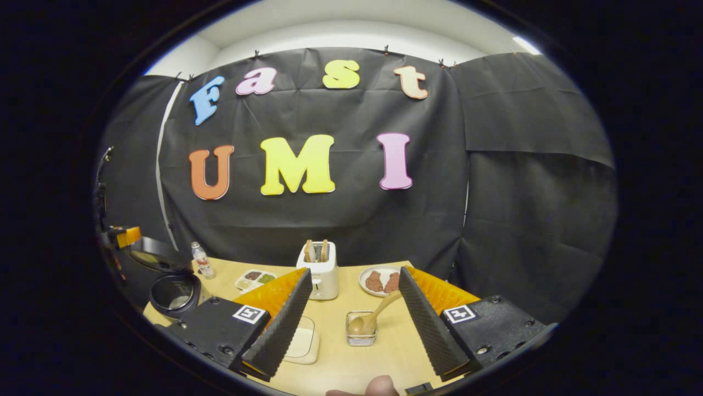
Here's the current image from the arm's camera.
<question>How far does the chopstick holder seen at <361, 335> lie from the point of view of this shot?
(A) 20.0 in
(B) 34.2 in
(C) 11.7 in</question>
<answer>(C) 11.7 in</answer>
<question>Depth to the spot at pixel <236, 285>, please.
(A) 60.9 in
(B) 20.2 in
(C) 29.2 in
(D) 42.2 in</question>
<answer>(B) 20.2 in</answer>
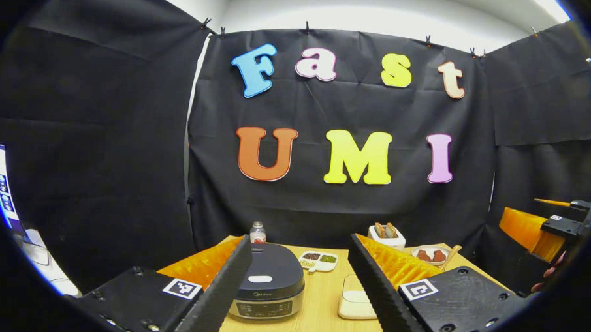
<question>How far does the small bottle seen at <258, 233> lie from the point of view of this shot?
(A) 28.9 in
(B) 6.1 in
(C) 13.3 in
(D) 63.0 in</question>
<answer>(A) 28.9 in</answer>
<question>Depth to the rice cooker seen at <271, 285>, please.
(A) 6.4 in
(B) 13.6 in</question>
<answer>(B) 13.6 in</answer>
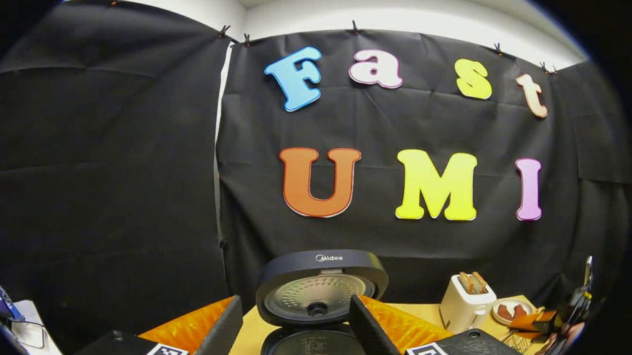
<question>How far does the spot at pixel <189, 69> lie from the point of view of this shot?
(A) 13.2 in
(B) 6.0 in
(C) 28.9 in
(D) 2.7 in</question>
<answer>(C) 28.9 in</answer>
<question>Depth to the spot at pixel <147, 202>, please.
(A) 24.1 in
(B) 46.3 in
(C) 89.0 in</question>
<answer>(A) 24.1 in</answer>
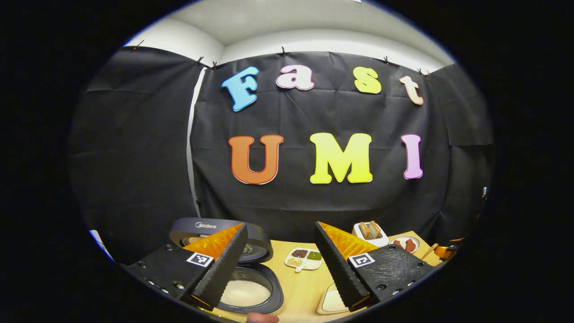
<question>How far does the spot at pixel <180, 224> lie from the point of view of this shot?
(A) 7.0 in
(B) 4.0 in</question>
<answer>(A) 7.0 in</answer>
<question>Depth to the spot at pixel <264, 168>, please.
(A) 82.1 in
(B) 29.8 in
(C) 49.4 in
(D) 136.2 in</question>
<answer>(B) 29.8 in</answer>
